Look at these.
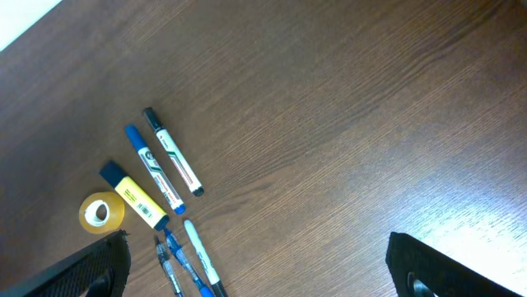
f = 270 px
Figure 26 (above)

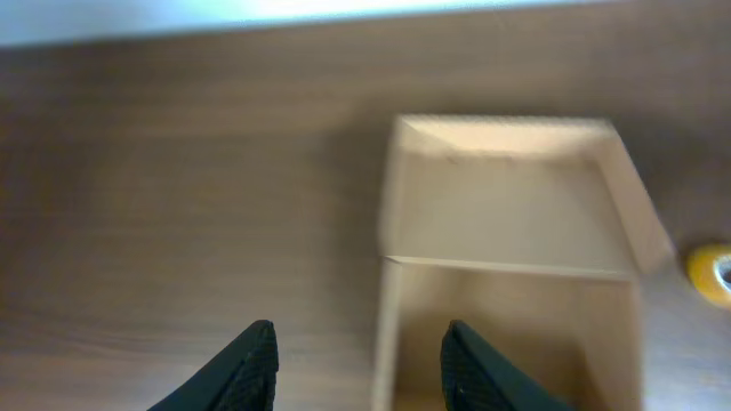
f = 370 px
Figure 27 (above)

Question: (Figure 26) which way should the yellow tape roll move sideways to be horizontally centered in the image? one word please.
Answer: Right.

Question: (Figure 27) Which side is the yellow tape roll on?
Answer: Right.

